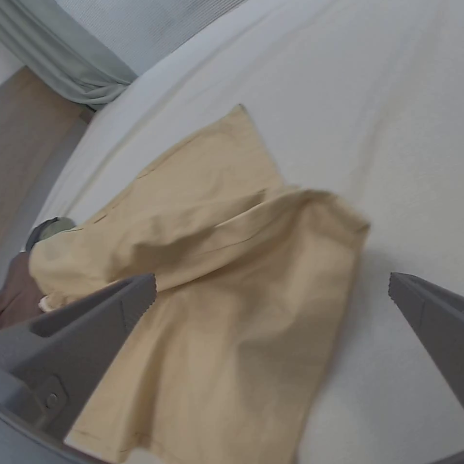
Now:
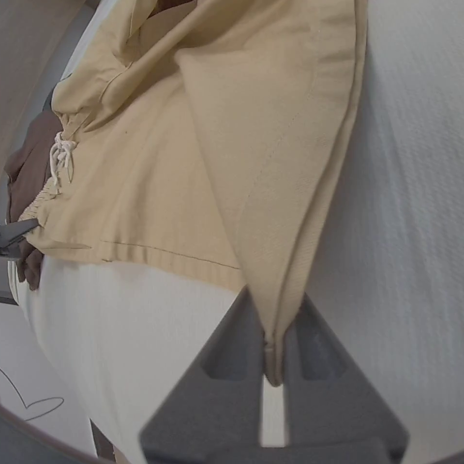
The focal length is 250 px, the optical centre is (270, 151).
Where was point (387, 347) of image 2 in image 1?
out of view
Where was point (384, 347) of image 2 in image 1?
out of view
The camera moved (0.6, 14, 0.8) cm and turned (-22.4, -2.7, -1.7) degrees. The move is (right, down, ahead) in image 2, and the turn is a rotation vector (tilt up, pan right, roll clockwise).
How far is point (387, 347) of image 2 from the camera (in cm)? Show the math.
In image 1: out of view, so can't triangulate
Depth by eye ≈ 7.0 cm
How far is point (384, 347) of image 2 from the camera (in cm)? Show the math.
In image 1: out of view, so can't triangulate
Depth by eye ≈ 7.1 cm
